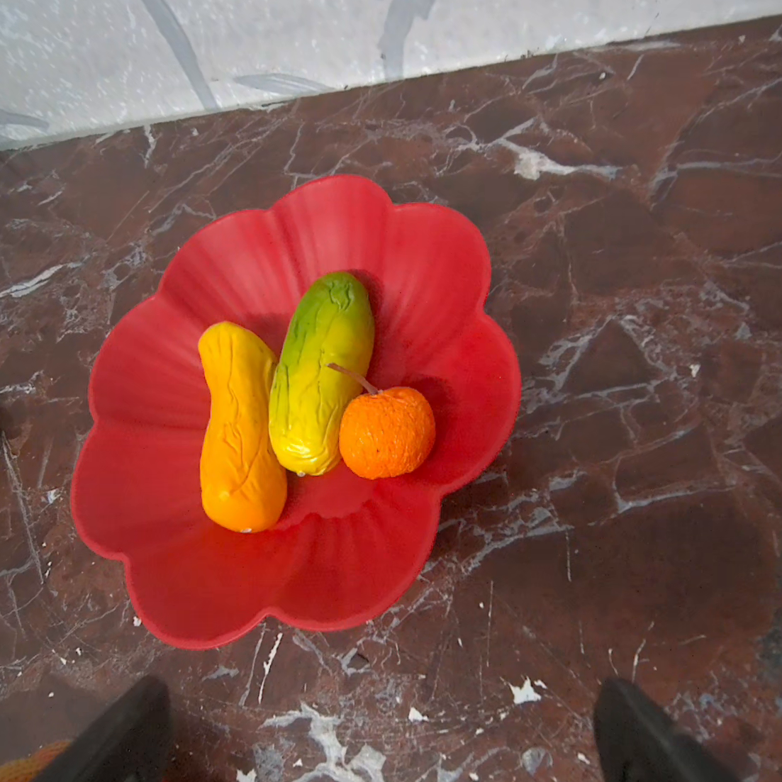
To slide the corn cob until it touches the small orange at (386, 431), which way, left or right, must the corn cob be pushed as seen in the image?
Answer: right
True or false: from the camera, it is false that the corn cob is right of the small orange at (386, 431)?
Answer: true
